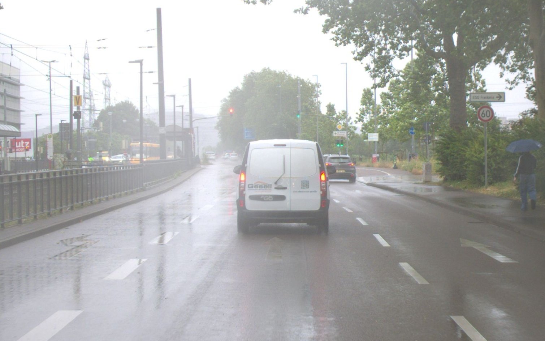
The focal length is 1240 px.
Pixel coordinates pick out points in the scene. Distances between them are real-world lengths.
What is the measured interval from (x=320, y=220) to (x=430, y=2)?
26.9 m

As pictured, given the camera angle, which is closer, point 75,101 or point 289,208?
point 289,208

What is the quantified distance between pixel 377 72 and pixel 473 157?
11.9 meters

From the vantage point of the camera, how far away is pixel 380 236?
2121 cm

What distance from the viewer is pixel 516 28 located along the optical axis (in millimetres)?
42964

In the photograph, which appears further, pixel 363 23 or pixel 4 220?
pixel 363 23

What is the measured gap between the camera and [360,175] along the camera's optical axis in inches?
2494

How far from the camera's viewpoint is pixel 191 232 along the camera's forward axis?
21.3 m

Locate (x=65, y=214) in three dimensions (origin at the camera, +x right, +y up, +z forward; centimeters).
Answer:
(-412, -87, 2477)

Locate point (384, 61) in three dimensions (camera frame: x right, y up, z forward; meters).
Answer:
(5.37, 5.19, 59.16)

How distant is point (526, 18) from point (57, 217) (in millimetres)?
20300

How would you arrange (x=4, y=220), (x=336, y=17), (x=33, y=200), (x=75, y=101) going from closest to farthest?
(x=4, y=220) < (x=33, y=200) < (x=75, y=101) < (x=336, y=17)

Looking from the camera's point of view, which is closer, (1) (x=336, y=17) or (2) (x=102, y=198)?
(2) (x=102, y=198)

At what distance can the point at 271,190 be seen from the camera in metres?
22.4

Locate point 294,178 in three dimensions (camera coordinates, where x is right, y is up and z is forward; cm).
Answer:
(40, -15, 2236)

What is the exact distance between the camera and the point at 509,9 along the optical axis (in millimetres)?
38712

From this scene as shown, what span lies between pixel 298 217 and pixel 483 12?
2251 centimetres

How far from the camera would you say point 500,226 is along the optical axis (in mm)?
25309

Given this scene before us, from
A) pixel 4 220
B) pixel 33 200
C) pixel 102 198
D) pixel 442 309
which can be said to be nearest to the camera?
pixel 442 309

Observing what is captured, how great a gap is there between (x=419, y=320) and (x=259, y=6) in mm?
43746

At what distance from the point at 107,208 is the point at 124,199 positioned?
446 cm

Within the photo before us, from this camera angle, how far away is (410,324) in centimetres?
989

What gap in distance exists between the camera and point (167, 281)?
13.0 m
